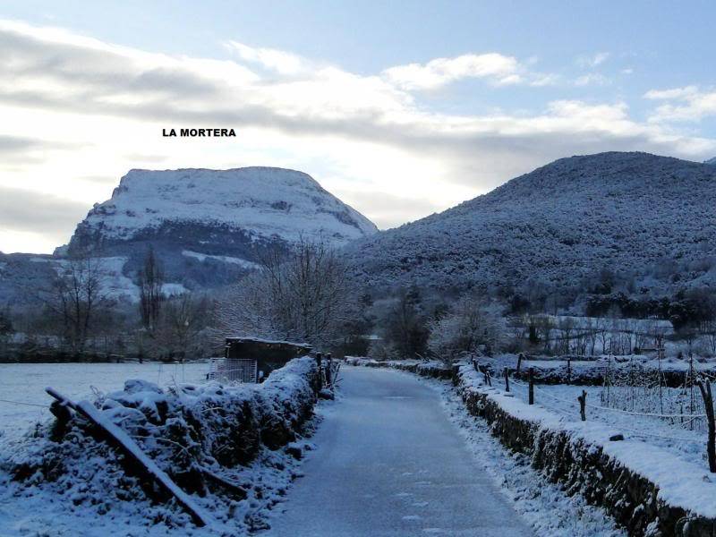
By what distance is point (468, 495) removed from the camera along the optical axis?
1009 cm

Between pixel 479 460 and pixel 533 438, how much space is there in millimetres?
1565

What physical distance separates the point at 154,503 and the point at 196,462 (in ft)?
3.04

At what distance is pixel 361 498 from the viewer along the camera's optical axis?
32.4 feet

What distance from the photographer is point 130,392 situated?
28.0 feet

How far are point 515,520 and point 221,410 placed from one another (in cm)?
424

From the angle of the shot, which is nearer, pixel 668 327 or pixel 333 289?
pixel 333 289

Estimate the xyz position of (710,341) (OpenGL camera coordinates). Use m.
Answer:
(30.85, -6.39, -62.41)

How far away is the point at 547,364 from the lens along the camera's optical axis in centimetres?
4075

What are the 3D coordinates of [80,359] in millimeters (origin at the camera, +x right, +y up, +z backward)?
(-19137, -6256, -49062)

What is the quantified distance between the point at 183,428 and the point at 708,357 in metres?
47.5

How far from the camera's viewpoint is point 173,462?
8.16 metres

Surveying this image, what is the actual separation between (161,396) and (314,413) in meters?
10.8

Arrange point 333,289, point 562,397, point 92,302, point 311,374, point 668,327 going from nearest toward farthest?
1. point 311,374
2. point 562,397
3. point 333,289
4. point 92,302
5. point 668,327

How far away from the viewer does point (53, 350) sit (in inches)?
1918

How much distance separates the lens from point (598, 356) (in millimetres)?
49062

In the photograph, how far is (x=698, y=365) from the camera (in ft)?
120

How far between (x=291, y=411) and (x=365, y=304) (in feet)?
209

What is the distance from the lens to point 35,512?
6.63 meters

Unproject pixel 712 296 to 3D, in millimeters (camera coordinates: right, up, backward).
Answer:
(38135, -3030, -76562)

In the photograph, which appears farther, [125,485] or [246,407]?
[246,407]

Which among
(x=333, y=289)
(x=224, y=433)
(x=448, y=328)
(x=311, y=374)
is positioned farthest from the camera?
(x=448, y=328)

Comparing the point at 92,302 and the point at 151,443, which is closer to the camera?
the point at 151,443
